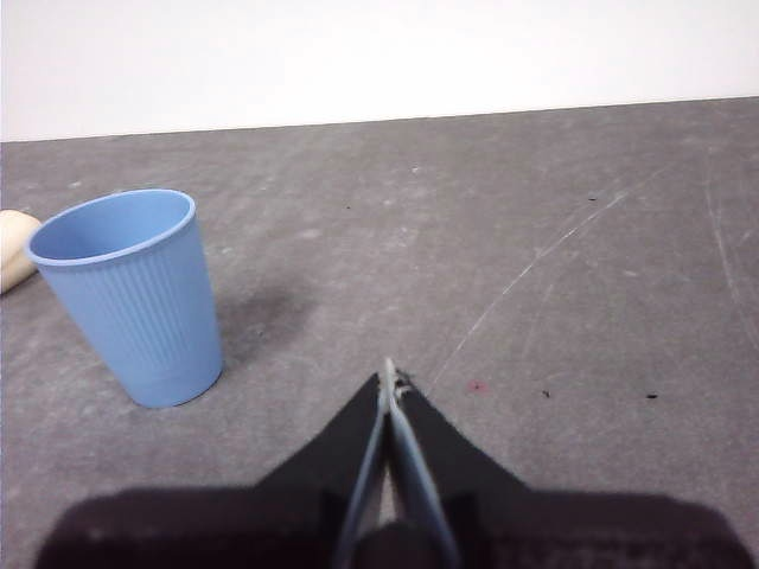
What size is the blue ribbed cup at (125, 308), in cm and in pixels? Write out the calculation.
True span ~ 12.1 cm
Edges: (104, 197), (145, 405)
Apparent span = sqrt((145 - 104)**2 + (405 - 197)**2) = 212 px
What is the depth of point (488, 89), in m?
0.69
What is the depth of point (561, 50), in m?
0.65
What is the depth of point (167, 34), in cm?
70.2
